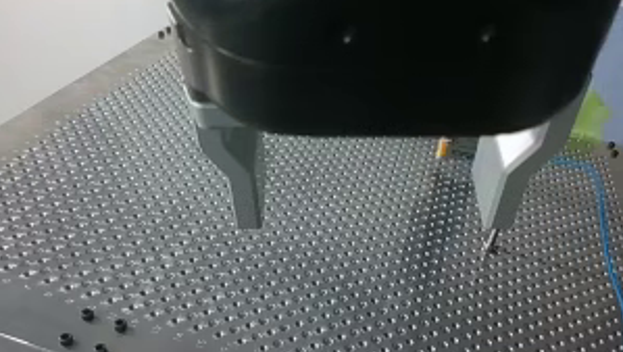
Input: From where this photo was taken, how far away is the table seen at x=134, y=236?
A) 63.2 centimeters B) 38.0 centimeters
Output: A) 63.2 centimeters
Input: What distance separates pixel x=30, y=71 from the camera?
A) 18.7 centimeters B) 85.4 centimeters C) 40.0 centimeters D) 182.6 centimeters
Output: D) 182.6 centimeters
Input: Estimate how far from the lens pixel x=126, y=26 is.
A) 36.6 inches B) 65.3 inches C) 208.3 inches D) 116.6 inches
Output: B) 65.3 inches
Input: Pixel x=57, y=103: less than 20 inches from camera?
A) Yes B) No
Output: B) No
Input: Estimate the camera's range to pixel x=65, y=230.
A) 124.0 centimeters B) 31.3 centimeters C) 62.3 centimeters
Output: C) 62.3 centimeters
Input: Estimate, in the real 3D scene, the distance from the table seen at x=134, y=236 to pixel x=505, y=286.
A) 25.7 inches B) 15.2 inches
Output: B) 15.2 inches
